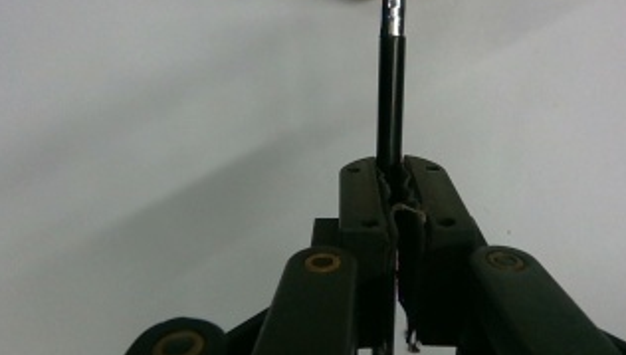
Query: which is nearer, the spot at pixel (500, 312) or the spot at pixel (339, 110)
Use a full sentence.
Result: The spot at pixel (500, 312) and the spot at pixel (339, 110) differ in depth, and the closer of them is the spot at pixel (500, 312).
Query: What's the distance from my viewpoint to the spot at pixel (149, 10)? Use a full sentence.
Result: Relative to the camera, the spot at pixel (149, 10) sits at a depth of 20.8 centimeters.
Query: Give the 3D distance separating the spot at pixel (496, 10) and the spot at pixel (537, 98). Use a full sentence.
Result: Measured point to point, the spot at pixel (496, 10) and the spot at pixel (537, 98) are 4.6 centimeters apart.
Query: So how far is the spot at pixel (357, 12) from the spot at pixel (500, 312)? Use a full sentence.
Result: The distance from the spot at pixel (357, 12) to the spot at pixel (500, 312) is 17.2 centimeters.
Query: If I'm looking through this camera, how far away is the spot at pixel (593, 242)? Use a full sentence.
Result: In this image, the depth of the spot at pixel (593, 242) is roughly 18.7 centimeters.
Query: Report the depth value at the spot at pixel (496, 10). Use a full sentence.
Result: The spot at pixel (496, 10) lies at roughly 19.9 centimeters from the camera.
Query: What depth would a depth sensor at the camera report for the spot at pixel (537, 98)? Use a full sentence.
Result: Looking through the camera, the spot at pixel (537, 98) is about 19.4 centimeters away.
